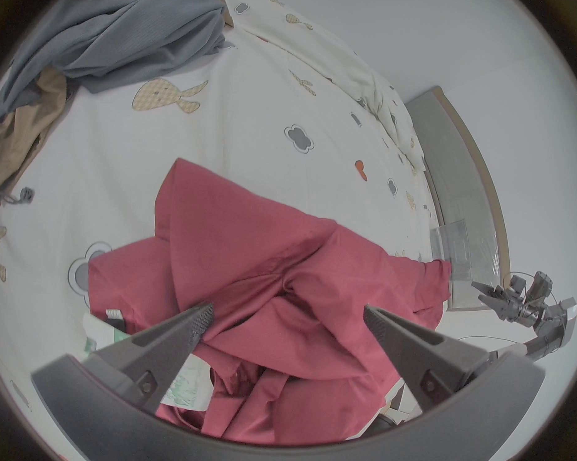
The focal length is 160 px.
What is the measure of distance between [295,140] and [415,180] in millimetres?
635

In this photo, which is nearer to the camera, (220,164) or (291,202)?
(220,164)

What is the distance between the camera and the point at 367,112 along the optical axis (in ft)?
1.368

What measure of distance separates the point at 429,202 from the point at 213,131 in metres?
0.969

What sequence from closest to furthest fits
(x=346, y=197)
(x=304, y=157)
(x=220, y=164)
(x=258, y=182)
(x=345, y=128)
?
(x=220, y=164)
(x=258, y=182)
(x=304, y=157)
(x=346, y=197)
(x=345, y=128)

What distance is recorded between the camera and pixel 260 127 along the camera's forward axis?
16.4 cm

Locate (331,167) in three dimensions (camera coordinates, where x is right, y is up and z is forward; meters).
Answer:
(0.062, 0.090, 0.219)

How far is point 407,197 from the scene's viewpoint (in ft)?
1.354

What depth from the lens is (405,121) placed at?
54.3 centimetres

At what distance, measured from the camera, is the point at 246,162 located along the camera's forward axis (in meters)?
0.145

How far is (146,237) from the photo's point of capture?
0.087 metres

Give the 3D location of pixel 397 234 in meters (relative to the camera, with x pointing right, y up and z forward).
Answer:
(0.232, -0.009, 0.305)

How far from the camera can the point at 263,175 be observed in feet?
0.499

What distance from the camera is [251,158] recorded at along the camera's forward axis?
149mm

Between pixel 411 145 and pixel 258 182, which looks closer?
pixel 258 182

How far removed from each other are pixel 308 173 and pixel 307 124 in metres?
0.092

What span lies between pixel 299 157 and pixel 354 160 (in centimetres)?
13.9

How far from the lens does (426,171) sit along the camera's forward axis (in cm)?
82.0

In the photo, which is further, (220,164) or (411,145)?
(411,145)

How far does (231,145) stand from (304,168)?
0.290ft

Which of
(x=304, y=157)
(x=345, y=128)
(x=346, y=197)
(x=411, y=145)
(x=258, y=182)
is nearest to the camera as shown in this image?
(x=258, y=182)

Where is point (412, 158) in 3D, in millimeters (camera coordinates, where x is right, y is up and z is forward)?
(524, 301, 539)

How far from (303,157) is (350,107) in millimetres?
320
